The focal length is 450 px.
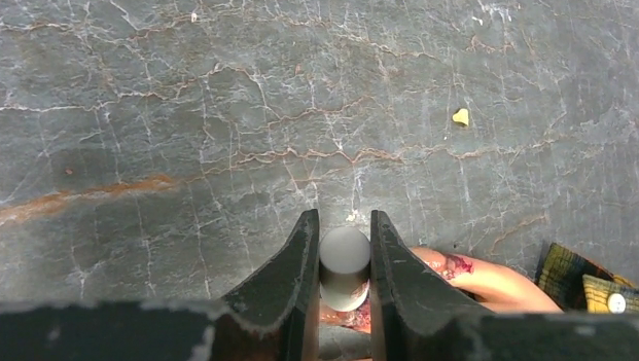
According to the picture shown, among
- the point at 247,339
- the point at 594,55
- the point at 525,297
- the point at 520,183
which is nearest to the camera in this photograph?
the point at 247,339

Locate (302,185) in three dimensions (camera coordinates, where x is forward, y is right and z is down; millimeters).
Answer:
(194, -7, 2)

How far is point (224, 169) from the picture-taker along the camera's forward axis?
0.177m

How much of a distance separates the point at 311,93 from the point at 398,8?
0.074 m

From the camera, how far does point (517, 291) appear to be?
9.02 inches

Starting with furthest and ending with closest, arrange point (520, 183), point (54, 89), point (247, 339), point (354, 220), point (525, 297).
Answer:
point (520, 183) → point (525, 297) → point (354, 220) → point (54, 89) → point (247, 339)

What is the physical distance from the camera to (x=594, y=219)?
324 mm

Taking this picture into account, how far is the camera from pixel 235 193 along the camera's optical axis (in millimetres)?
178

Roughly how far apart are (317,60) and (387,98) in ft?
0.140

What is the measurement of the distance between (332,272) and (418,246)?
4.47 inches

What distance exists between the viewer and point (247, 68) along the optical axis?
7.22 inches

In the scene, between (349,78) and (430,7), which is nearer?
(349,78)

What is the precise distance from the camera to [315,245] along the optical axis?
11.4 centimetres

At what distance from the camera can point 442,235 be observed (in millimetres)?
237

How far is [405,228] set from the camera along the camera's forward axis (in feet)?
0.734

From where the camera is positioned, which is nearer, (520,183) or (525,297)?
(525,297)

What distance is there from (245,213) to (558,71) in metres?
0.256

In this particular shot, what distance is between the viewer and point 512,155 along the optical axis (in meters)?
0.273

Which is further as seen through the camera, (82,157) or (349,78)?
(349,78)

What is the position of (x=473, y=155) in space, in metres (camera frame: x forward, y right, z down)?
(0.253, 0.090, -0.014)

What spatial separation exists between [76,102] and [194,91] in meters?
0.039

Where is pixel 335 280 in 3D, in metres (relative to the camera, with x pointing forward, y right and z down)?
(0.115, 0.004, 0.025)
